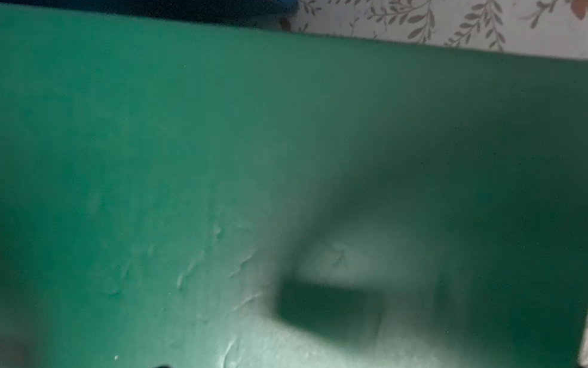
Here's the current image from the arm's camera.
Of point 306,250 and point 489,279, the more distant from the viewpoint is point 306,250.
A string stretched from point 489,279 to point 306,250 would measure 2 inches.
The image puts point 495,271 at a depth of 3 inches.
The camera's distance to point 339,325 comes out to 4 inches.
The Euclidean distance from point 272,130 to point 417,11 measures 5 inches.
From the viewpoint, point 417,11 is farther than point 506,97 by approximately 5 inches.
In camera coordinates, point 272,130 has a depth of 4 inches.
